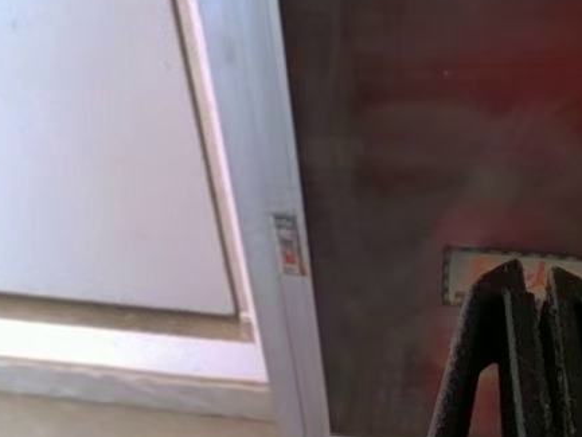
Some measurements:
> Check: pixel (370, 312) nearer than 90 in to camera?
yes
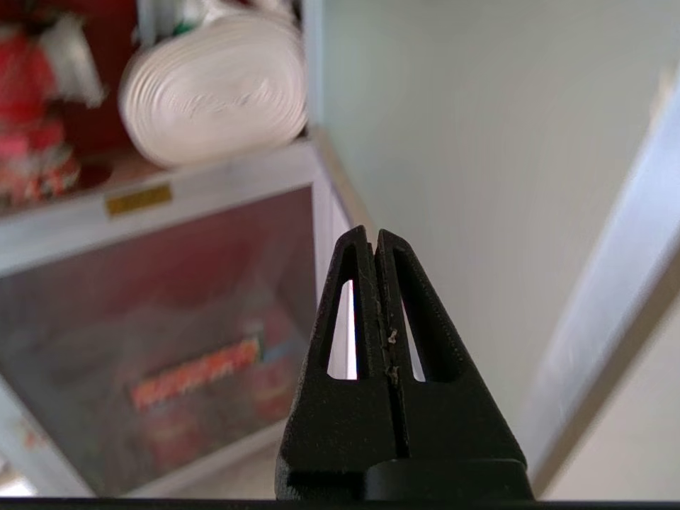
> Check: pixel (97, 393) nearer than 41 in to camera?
yes
